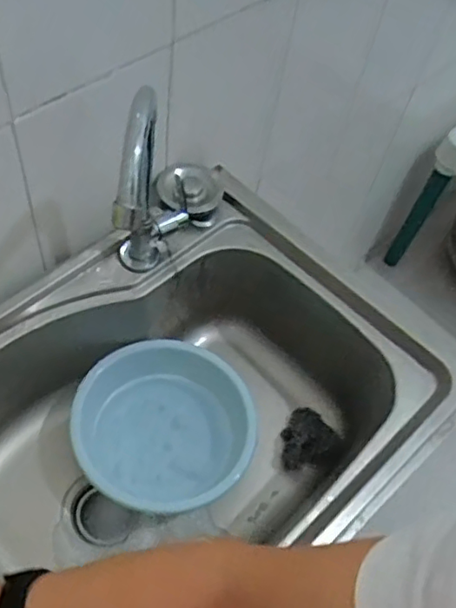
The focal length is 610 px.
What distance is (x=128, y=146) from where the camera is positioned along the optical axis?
486mm

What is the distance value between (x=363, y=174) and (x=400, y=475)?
112.0 cm

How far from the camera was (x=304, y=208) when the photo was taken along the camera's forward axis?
179.6 centimetres

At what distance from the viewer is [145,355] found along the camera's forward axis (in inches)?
30.60

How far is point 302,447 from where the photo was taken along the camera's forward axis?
0.790 metres

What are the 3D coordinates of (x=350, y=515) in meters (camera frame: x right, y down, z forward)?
(0.120, 0.208, 0.590)

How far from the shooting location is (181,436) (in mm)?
777

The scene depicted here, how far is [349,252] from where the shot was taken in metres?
1.813

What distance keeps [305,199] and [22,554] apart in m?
1.327

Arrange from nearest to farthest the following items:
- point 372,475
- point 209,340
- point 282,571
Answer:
point 282,571, point 372,475, point 209,340

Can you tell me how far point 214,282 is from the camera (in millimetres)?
818

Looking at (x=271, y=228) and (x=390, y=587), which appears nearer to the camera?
(x=390, y=587)

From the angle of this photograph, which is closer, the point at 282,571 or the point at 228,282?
the point at 282,571

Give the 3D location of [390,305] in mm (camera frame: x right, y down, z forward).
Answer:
(455, 8, 1765)

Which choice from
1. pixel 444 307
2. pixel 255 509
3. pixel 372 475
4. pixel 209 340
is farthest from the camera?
pixel 444 307

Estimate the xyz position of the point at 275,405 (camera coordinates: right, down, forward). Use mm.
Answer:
(66, 140, 837)

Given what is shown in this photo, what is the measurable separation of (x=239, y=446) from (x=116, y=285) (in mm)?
250

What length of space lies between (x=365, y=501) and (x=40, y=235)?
46.3 centimetres

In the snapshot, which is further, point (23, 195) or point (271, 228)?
point (271, 228)

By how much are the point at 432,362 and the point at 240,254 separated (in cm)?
26.5

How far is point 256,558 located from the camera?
1.074 feet

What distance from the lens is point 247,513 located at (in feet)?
2.469

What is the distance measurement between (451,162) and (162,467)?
3.416 ft
